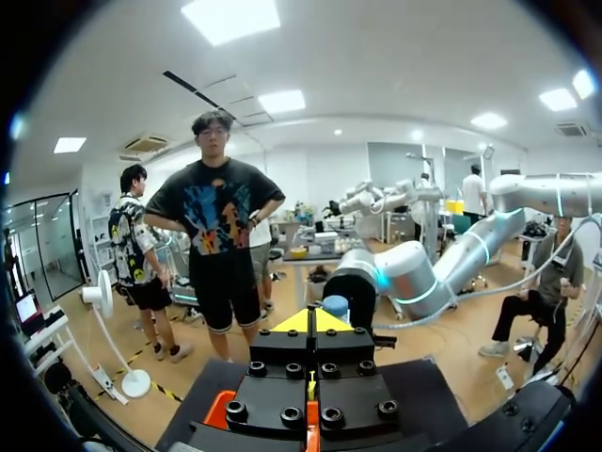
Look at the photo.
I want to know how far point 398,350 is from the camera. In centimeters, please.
Roughly 133.3 cm.
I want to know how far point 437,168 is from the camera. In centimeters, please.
Roughly 451.9 cm.
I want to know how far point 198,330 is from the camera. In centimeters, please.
Roughly 171.0 cm.
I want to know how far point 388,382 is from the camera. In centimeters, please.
Roughly 38.7 cm.
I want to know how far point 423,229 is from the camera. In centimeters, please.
Roughly 218.0 cm.
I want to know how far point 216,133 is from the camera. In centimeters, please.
Roughly 71.3 cm.
